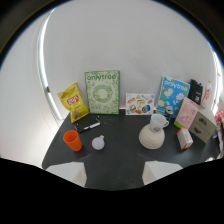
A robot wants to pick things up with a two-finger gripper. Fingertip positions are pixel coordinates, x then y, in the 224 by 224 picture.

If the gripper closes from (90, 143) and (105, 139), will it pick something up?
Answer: Yes

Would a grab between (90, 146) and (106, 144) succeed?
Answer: Yes

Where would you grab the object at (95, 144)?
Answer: [[90, 146], [106, 142]]

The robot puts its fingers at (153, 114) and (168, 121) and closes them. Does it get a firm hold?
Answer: No

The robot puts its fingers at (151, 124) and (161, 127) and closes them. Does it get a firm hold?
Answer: No

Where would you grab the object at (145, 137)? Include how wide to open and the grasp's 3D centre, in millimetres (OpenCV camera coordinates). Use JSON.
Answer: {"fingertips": [[149, 119], [165, 126]], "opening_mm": 89, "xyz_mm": [212, 49, 365]}

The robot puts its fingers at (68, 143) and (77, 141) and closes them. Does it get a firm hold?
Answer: No

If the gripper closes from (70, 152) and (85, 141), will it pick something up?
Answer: No

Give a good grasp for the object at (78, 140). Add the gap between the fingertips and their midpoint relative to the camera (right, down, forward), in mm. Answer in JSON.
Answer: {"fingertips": [[64, 144], [80, 135]], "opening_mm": 90, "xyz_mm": [-181, 127, 360]}

